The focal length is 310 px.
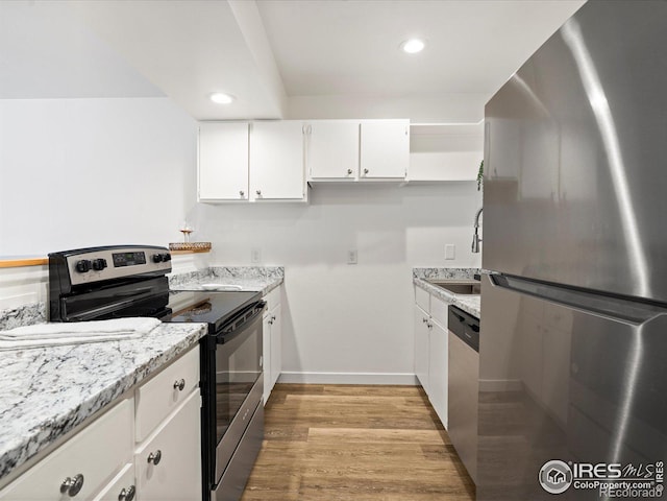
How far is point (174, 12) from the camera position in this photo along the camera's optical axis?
1.30 metres

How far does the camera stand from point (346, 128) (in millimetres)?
2451

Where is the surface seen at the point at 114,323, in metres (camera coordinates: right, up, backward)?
(-0.73, -0.24, -1.04)

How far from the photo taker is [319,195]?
2.79 metres

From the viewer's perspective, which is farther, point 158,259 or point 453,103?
point 453,103

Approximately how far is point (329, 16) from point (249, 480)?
2.58 m

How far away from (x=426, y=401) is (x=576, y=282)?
84.0 inches

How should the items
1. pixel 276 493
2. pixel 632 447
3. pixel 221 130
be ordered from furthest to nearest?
pixel 221 130 → pixel 276 493 → pixel 632 447

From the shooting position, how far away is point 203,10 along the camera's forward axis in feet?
4.25

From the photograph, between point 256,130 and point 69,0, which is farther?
point 256,130

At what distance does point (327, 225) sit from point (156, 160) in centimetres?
164

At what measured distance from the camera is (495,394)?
3.38 feet

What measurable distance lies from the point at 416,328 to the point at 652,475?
218 cm

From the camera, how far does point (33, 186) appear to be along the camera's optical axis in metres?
2.79

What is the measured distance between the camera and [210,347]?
3.79 feet

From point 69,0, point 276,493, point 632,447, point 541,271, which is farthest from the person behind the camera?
point 276,493

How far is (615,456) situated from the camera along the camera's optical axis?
1.95 feet

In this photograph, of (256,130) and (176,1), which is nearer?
(176,1)

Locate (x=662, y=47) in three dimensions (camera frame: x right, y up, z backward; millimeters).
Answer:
(539, 333, -515)

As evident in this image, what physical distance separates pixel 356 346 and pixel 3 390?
243cm

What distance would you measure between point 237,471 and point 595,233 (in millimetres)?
1600

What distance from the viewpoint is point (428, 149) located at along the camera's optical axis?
275 centimetres

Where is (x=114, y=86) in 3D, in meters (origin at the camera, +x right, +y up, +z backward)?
(-1.83, 1.37, -2.61)
